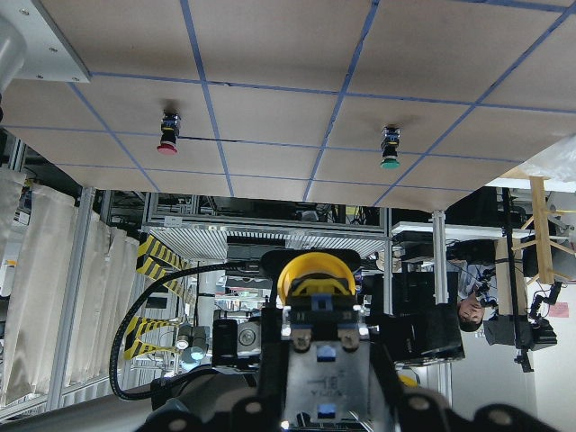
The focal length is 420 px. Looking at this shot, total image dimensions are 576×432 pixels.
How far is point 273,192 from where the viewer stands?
1327mm

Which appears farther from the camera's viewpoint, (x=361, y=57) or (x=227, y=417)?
(x=361, y=57)

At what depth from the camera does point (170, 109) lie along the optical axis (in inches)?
32.35

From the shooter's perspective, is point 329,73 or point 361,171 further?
point 361,171

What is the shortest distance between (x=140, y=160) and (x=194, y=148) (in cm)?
20.3

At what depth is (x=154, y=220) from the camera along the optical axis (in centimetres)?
204.8

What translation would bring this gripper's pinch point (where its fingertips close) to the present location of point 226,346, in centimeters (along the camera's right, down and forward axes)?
(-4.9, 1.6, 7.4)

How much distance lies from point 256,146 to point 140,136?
26.6 cm

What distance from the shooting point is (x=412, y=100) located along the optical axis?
73.5 cm

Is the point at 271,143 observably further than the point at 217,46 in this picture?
Yes

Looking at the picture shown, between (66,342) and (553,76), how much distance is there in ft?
5.264

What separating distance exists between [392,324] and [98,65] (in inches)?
25.97

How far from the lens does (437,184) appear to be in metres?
1.164

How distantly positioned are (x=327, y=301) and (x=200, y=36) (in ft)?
1.795

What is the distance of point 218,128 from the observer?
89.3cm

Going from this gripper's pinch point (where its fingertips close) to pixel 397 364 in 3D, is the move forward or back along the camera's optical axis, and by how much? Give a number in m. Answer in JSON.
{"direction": "forward", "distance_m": 0.079}

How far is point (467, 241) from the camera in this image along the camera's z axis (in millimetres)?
2190

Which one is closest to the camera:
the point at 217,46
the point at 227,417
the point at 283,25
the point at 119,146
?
the point at 227,417

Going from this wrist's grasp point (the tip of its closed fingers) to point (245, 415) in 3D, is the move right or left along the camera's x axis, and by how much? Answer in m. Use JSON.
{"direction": "left", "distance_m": 0.024}

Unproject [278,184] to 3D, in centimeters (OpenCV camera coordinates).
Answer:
(-4.0, -9.4, 125.0)

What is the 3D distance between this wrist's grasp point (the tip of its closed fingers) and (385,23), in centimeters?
51.4

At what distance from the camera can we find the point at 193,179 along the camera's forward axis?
125.0cm

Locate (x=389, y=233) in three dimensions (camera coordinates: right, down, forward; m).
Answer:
(0.468, 0.088, 2.004)

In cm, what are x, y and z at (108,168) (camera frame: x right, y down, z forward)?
(-53.2, -13.5, 120.6)

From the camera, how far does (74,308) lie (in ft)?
4.861

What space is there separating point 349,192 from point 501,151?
461 mm

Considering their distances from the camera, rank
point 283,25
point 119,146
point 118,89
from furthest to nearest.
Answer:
point 119,146 > point 118,89 > point 283,25
